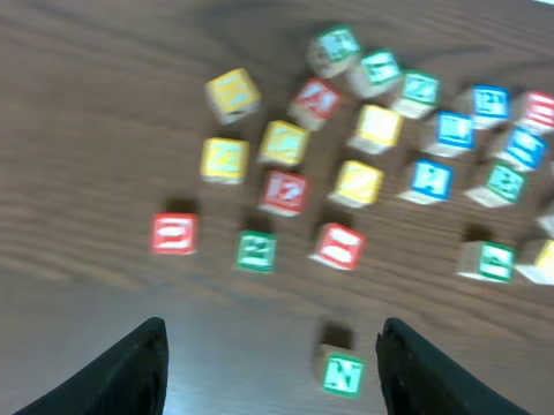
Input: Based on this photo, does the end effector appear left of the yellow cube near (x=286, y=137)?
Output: yes
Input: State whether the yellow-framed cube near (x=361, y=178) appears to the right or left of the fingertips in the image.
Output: right
